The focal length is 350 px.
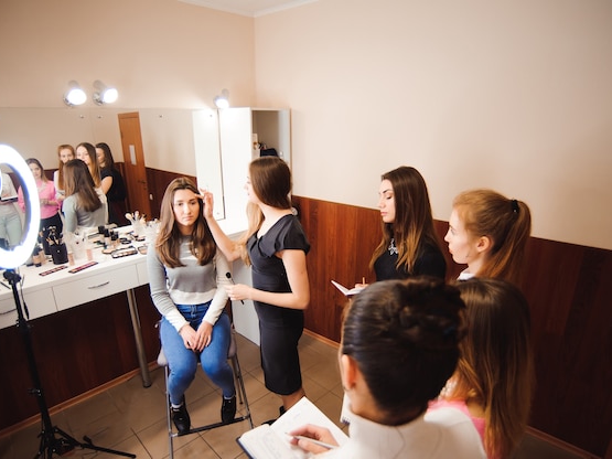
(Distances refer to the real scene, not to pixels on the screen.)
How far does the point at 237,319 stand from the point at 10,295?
166 centimetres

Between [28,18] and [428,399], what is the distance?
258 centimetres

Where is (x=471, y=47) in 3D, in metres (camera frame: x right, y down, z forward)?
(0.88, -0.97, 1.90)

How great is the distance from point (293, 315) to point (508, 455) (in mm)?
968

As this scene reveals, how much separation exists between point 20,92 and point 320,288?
2400 millimetres

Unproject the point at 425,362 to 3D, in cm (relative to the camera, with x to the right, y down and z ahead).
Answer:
(20, 22, 60)

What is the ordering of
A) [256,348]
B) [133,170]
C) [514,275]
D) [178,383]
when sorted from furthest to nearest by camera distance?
[256,348]
[133,170]
[178,383]
[514,275]

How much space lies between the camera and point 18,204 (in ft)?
6.25

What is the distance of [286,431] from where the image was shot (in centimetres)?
119

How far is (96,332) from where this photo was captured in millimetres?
2309

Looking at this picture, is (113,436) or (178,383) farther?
(113,436)

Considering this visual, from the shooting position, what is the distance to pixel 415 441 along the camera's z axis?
25.8 inches

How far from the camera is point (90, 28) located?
209 centimetres

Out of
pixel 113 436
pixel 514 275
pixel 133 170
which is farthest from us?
pixel 133 170

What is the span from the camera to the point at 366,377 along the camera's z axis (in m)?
0.63

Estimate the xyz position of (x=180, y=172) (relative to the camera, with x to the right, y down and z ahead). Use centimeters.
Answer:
(-100, -45, 272)

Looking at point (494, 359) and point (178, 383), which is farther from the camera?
point (178, 383)

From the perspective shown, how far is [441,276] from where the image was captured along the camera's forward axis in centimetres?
161

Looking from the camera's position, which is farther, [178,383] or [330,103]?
[330,103]

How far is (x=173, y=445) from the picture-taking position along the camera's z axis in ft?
6.46

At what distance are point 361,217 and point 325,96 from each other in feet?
3.07

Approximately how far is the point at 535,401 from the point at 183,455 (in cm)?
204

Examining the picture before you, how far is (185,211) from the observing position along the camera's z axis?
1795mm
